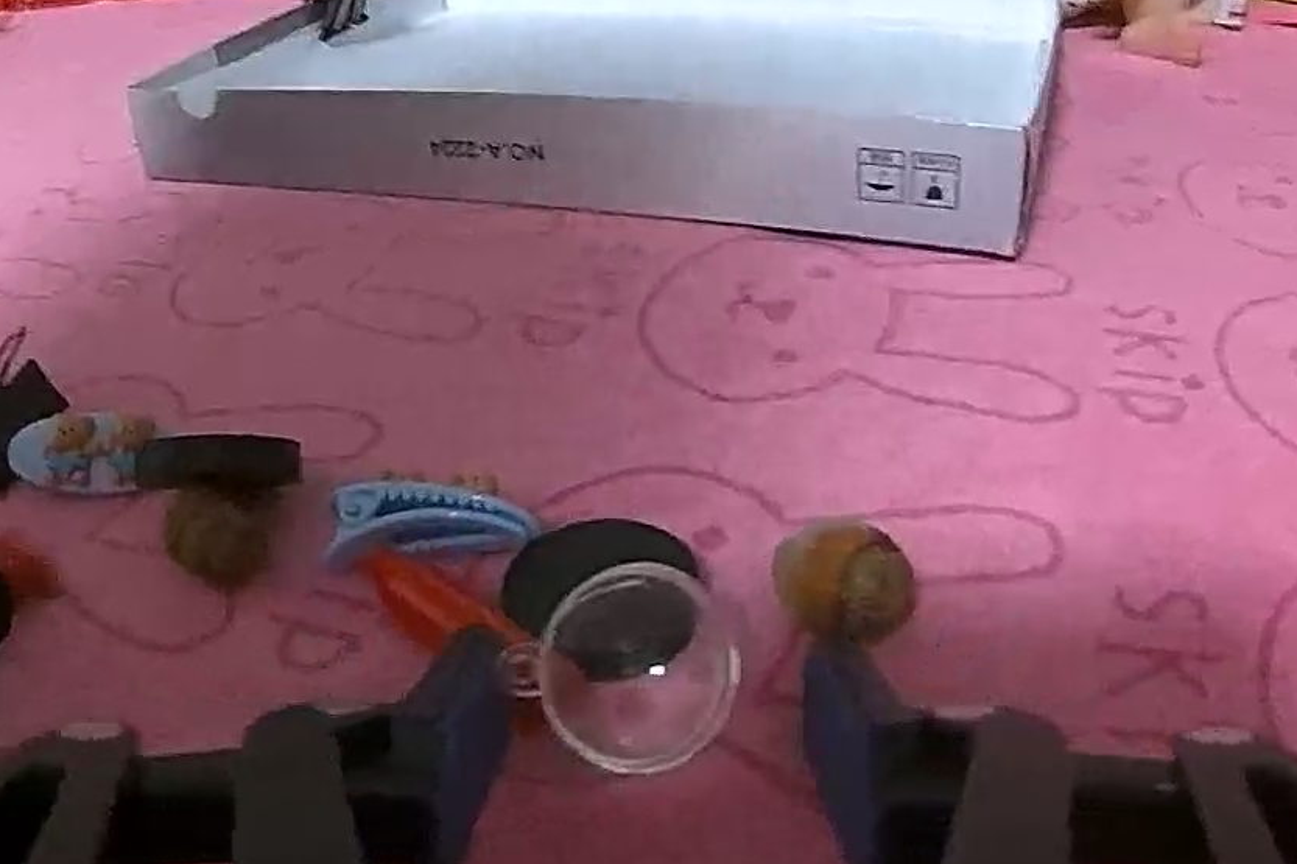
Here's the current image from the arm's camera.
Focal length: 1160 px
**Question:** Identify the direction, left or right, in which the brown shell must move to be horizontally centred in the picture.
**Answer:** left

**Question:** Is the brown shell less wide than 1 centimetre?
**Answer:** no

